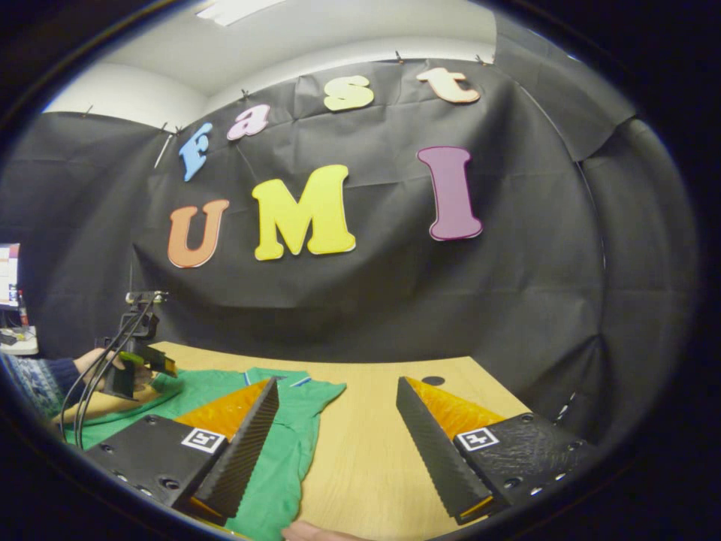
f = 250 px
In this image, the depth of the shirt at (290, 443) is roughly 25.6 cm.
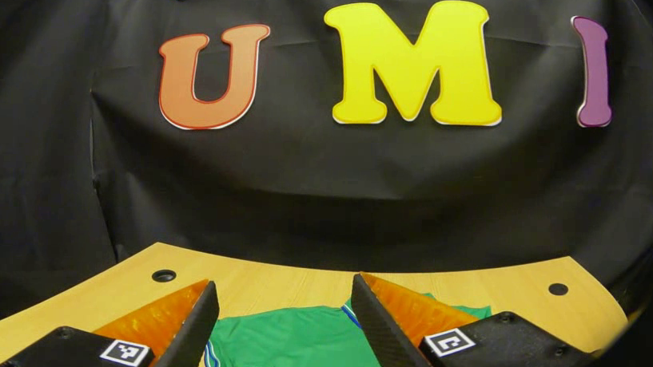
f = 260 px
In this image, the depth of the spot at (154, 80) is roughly 51.8 cm.
